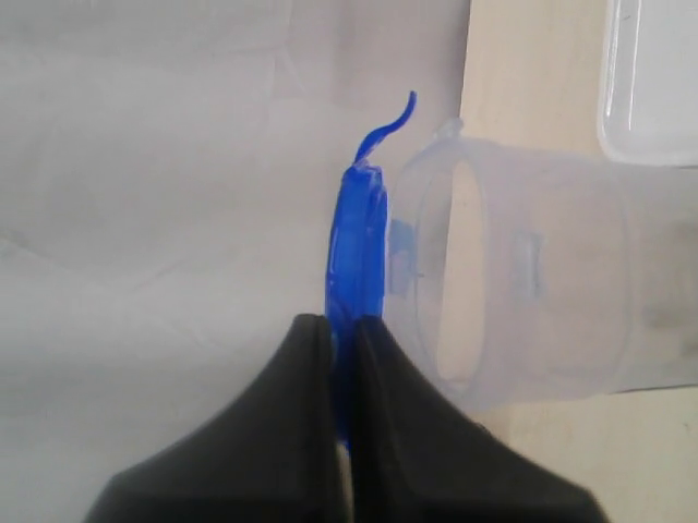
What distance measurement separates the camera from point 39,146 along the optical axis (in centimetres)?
46.6

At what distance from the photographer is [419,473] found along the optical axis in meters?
0.061

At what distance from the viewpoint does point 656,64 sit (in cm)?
29.4

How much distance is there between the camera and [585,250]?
13.2cm

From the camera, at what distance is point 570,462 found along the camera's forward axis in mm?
360

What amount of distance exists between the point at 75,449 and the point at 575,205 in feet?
1.694

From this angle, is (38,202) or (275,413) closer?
(275,413)

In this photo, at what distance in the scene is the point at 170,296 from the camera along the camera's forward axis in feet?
1.644

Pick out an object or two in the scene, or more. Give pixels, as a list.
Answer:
- blue lid [360, 233]
- clear container [524, 295]

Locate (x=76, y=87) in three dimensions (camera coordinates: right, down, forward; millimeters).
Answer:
(-232, -128, 466)

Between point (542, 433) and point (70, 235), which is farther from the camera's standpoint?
point (70, 235)

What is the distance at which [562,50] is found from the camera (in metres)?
0.379

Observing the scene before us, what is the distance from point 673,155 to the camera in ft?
0.920

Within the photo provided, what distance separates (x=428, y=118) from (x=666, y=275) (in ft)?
1.345

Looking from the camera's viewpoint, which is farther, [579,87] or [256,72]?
[256,72]

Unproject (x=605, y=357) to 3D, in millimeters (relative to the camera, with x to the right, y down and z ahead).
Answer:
(66, 31, 138)

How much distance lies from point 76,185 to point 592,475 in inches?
17.96

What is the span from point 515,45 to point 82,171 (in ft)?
1.261
